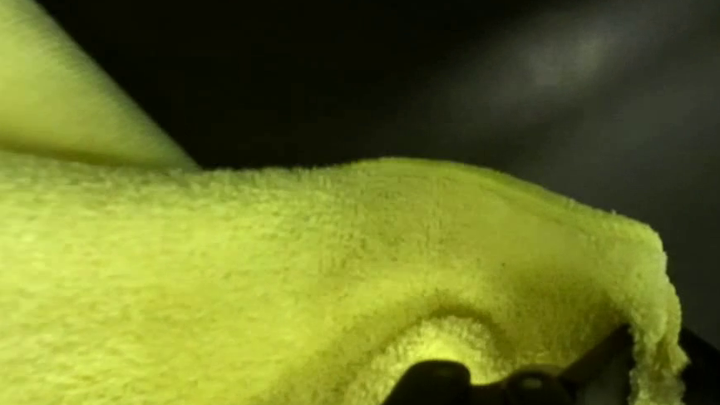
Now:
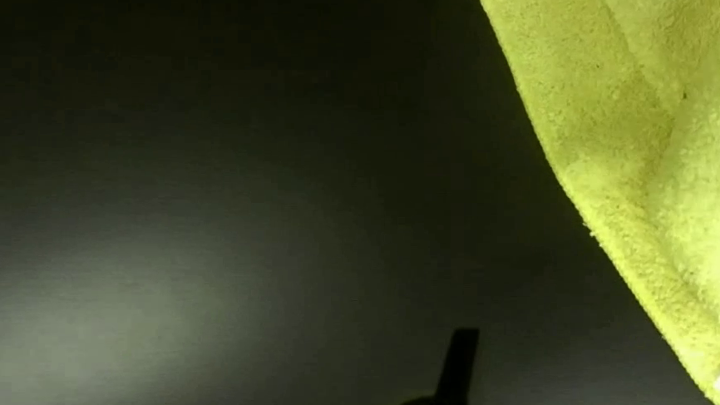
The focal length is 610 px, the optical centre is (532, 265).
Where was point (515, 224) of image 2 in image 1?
out of view
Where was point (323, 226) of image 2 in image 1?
out of view
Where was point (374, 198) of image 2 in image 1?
out of view
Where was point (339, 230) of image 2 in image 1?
out of view
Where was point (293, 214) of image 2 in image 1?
out of view
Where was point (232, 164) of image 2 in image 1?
out of view
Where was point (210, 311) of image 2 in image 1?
out of view
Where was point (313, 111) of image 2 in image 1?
out of view
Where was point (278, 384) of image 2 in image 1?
out of view
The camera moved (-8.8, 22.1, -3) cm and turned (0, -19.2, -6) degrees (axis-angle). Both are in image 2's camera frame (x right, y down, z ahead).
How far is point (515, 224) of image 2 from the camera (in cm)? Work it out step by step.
In image 1: out of view, so can't triangulate
Depth by eye ~ 25.5 cm
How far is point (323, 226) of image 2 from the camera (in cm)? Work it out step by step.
In image 1: out of view, so can't triangulate
Depth by eye ~ 25.3 cm
